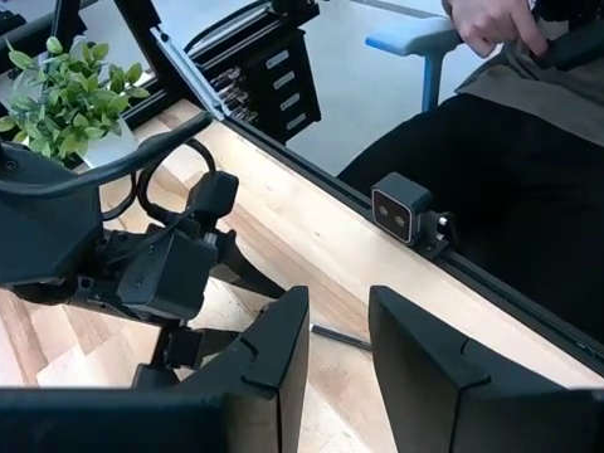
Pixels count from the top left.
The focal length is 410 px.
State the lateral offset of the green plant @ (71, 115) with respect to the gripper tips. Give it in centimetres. 26.0 cm to the left.
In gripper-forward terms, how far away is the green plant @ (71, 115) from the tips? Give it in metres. About 0.352 m.
